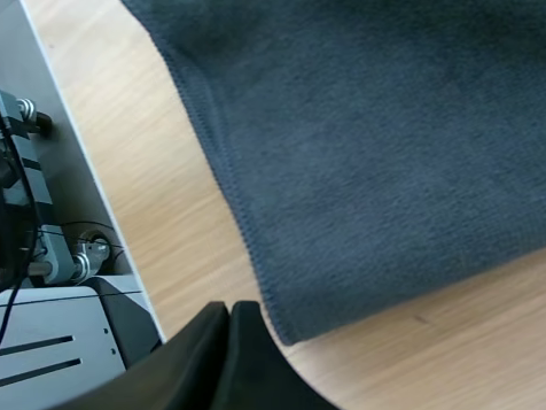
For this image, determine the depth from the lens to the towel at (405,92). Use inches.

6.6

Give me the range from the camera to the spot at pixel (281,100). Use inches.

7.1

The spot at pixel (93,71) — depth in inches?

9.0

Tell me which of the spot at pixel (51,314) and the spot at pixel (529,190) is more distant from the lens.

spot at pixel (51,314)

